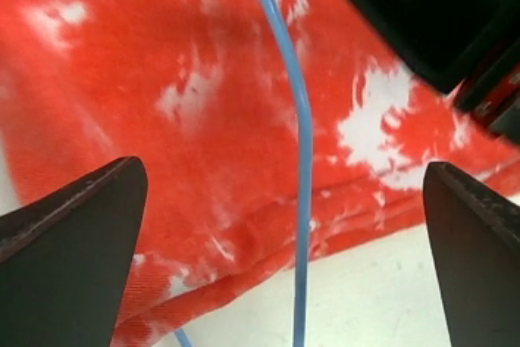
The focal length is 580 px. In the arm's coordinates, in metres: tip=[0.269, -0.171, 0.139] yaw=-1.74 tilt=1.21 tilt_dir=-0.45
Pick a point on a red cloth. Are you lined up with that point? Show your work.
Red cloth: at (124, 38)
Where the gripper would land if lowered straight down: (284, 172)
Gap right in the image ~ -0.020 m
Gap up in the image ~ 0.056 m
Image right, in the arm's axes = (cos(yaw), sin(yaw)) = (cos(-1.74), sin(-1.74)) = (-0.168, -0.986)
Image up, in the arm's axes = (-sin(yaw), cos(yaw)) = (0.986, -0.168)
Move = gap right * image right + gap up * image up = -0.020 * (-0.168, -0.986) + 0.056 * (0.986, -0.168) = (0.059, 0.010) m
New position = tip + move = (0.269, -0.171) + (0.059, 0.010) = (0.328, -0.161) m
Distance to move = sqrt(0.059**2 + 0.010**2) = 0.060 m
Lined up (within 0.02 m)? 0.060 >= 0.02, so no
